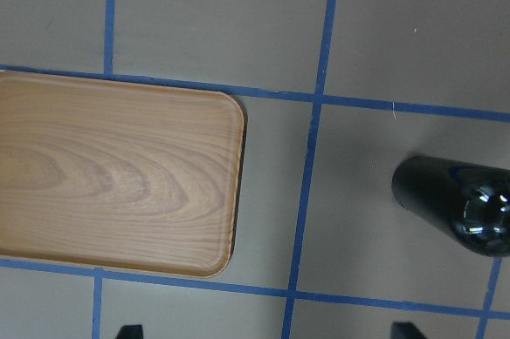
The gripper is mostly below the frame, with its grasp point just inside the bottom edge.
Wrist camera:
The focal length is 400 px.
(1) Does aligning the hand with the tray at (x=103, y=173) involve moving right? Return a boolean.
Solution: false
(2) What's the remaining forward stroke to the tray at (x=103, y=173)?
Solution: approximately 13.0in
